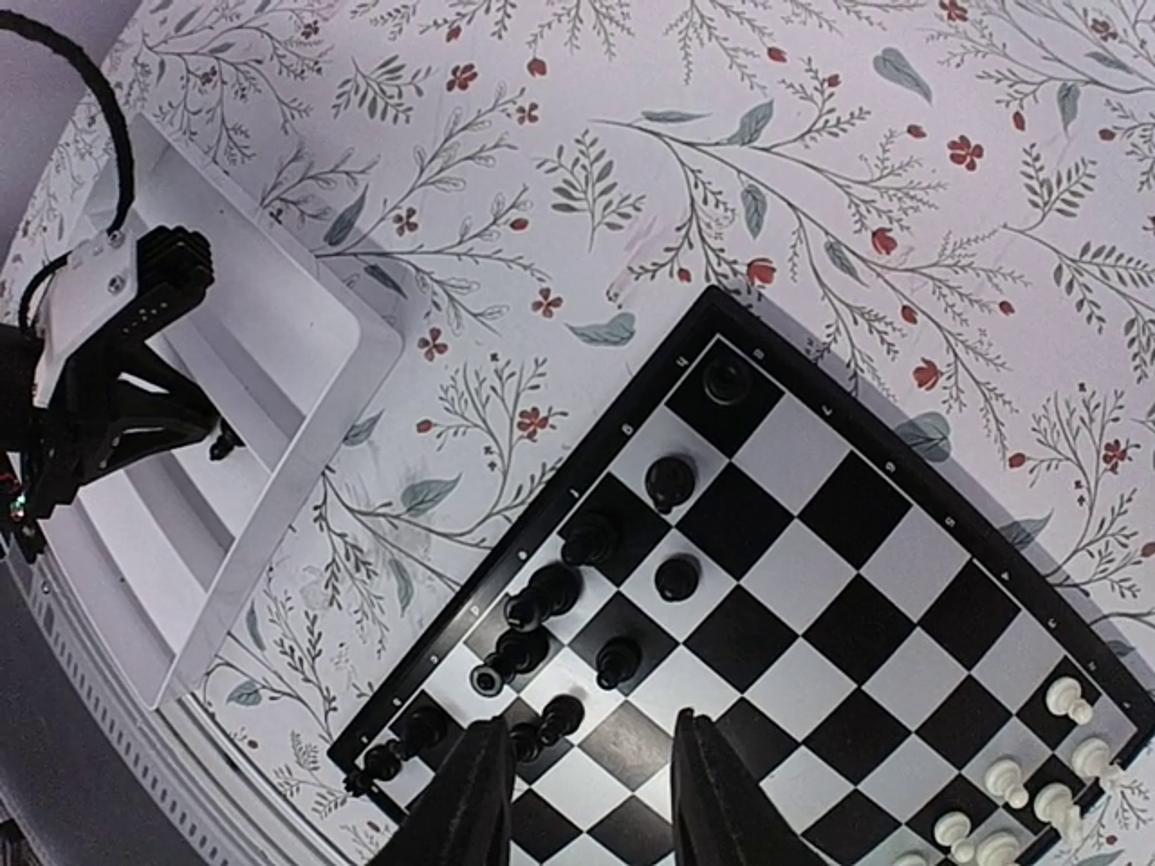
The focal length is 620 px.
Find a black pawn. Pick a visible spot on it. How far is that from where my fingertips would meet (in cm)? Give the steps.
Where the fingertips would meet: pixel (588, 745), depth ~ 9.3 cm
Black pawn: pixel (551, 594), depth ~ 22.3 cm
Forward = object depth - fingertip depth = 22.3 - 9.3 = 13.0 cm
Right of the fingertips ~ -1.2 cm
Down from the fingertips ~ 0.9 cm
Straight-line distance = sqrt(forward**2 + right**2 + down**2) = sqrt(13.0**2 + (-1.2)**2 + 0.9**2) = 13.1 cm
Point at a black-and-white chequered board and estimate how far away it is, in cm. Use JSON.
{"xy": [868, 641], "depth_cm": 20.1}
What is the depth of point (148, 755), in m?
0.318
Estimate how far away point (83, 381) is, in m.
0.203
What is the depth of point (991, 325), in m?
0.206
